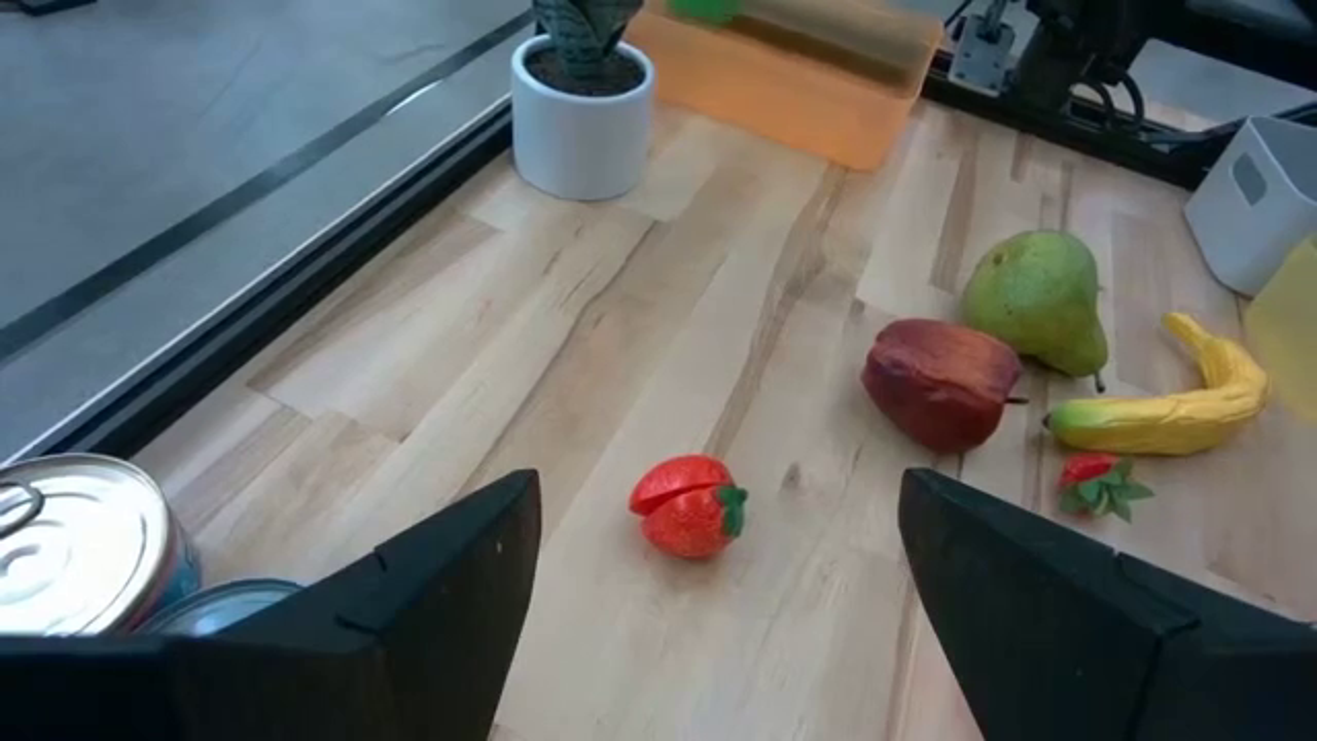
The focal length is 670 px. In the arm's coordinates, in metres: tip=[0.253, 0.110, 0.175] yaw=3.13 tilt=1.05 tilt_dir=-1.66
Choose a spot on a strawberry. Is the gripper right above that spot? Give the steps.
Strawberry: at (684, 507)
Going straight down, the gripper lands: below the picture
Error right in the picture ≈ 0.018 m
Error up in the picture ≈ 0.084 m
Picture right, in the arm's axes = (cos(yaw), sin(yaw)) = (cos(3.13), sin(3.13)) = (-1.000, 0.012)
Picture up, in the arm's axes = (-sin(yaw), cos(yaw)) = (-0.012, -1.000)
Move = error right × picture right + error up × picture up = 0.018 × (-1.000, 0.012) + 0.084 × (-0.012, -1.000) = (-0.019, -0.084) m
New position = tip + move = (0.253, 0.110) + (-0.019, -0.084) = (0.234, 0.026) m
Length of the move = √((-0.019)² + (-0.084)²) = 0.086 m
Lined up (within 0.02 m)? 0.086 ≥ 0.02, so no
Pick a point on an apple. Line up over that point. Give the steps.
Apple: at (941, 385)
Going straight down, the gripper lands: below the picture
Error right in the picture ≈ 0.147 m
Error up in the picture ≈ 0.156 m
Picture right, in the arm's axes = (cos(yaw), sin(yaw)) = (cos(3.13), sin(3.13)) = (-1.000, 0.012)
Picture up, in the arm's axes = (-sin(yaw), cos(yaw)) = (-0.012, -1.000)
Move = error right × picture right + error up × picture up = 0.147 × (-1.000, 0.012) + 0.156 × (-0.012, -1.000) = (-0.149, -0.154) m
New position = tip + move = (0.253, 0.110) + (-0.149, -0.154) = (0.104, -0.044) m
Length of the move = √((-0.149)² + (-0.154)²) = 0.214 m
Already lined up (within 0.02 m)? 0.214 ≥ 0.02, so no
